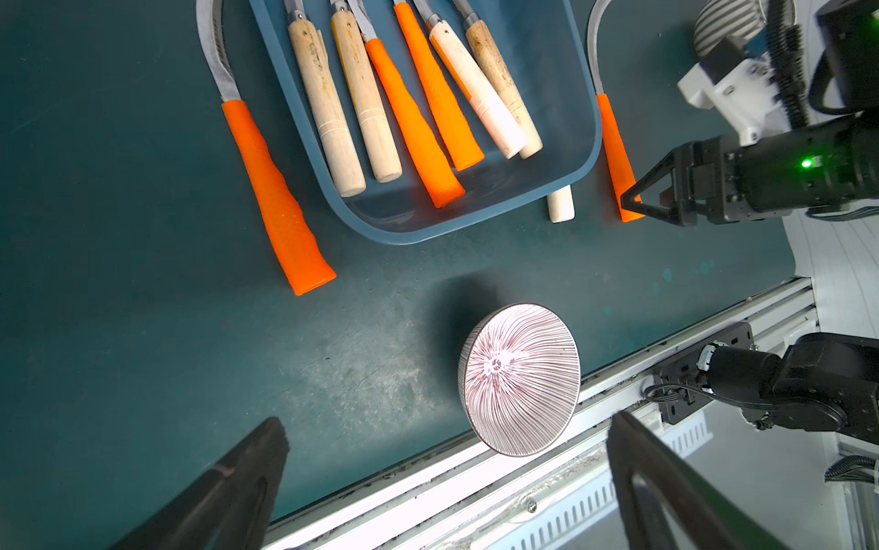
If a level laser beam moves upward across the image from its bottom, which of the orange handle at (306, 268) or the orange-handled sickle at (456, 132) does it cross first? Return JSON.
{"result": "the orange handle"}
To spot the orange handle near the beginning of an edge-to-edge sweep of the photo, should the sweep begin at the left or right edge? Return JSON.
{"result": "left"}
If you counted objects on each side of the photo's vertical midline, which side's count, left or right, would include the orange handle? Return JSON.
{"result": "left"}
